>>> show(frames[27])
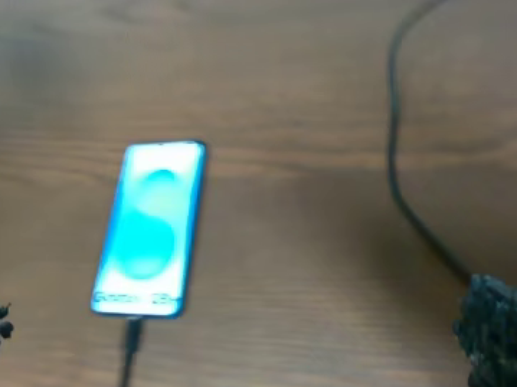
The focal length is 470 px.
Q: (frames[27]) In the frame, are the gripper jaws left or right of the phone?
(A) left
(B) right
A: B
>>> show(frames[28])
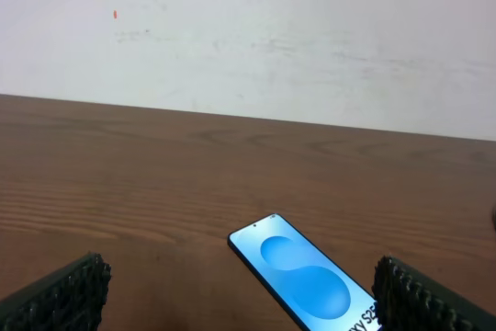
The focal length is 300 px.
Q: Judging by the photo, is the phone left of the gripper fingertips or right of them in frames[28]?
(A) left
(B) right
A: B
